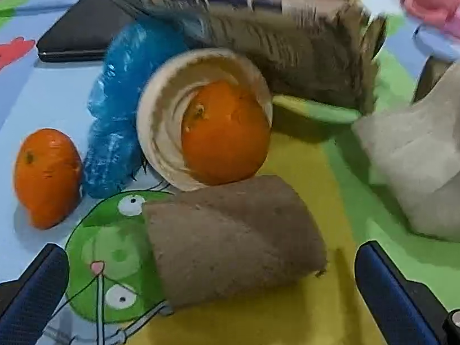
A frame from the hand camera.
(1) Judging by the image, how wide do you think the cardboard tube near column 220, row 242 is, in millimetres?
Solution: 53 mm
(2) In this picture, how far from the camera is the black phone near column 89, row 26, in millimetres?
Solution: 266 mm
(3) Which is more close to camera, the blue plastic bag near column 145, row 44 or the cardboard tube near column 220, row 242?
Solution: the cardboard tube
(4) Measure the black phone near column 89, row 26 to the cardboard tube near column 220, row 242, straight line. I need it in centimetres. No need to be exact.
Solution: 23 cm
